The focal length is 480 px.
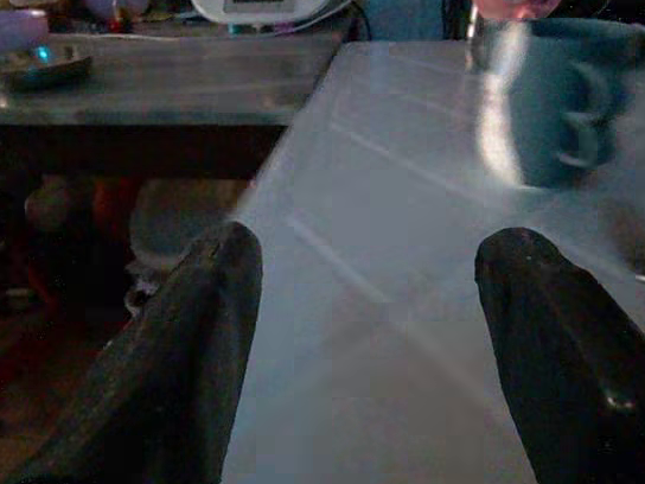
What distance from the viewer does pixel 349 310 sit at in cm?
18.8

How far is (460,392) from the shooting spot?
150 mm

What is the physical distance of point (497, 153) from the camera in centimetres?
27.9

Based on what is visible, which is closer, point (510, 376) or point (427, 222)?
point (510, 376)

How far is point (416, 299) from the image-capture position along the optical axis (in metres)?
0.191

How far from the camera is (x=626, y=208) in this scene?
245mm

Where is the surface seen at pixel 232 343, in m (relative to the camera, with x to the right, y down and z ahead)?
(-0.015, 0.017, 0.081)

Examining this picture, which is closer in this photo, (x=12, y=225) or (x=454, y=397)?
(x=454, y=397)

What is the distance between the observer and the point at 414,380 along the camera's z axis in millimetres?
157

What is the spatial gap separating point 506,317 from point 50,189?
1.197 meters

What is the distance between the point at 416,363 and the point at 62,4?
0.999 metres

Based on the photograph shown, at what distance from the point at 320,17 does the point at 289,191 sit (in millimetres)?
576

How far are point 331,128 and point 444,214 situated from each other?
15.4 centimetres

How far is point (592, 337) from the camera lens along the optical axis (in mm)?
64

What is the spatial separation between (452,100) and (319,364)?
12.74 inches

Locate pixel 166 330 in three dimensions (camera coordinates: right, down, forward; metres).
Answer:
(-0.021, 0.012, 0.066)

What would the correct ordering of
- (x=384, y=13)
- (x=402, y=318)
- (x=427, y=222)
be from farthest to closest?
(x=384, y=13) > (x=427, y=222) > (x=402, y=318)

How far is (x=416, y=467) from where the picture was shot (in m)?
0.129

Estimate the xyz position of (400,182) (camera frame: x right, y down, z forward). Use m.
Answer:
(0.046, -0.035, 0.281)

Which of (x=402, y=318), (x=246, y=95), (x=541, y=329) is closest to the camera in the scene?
(x=541, y=329)

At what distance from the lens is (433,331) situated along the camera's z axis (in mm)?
175

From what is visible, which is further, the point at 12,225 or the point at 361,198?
the point at 12,225

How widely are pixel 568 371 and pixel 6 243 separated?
44.24 inches
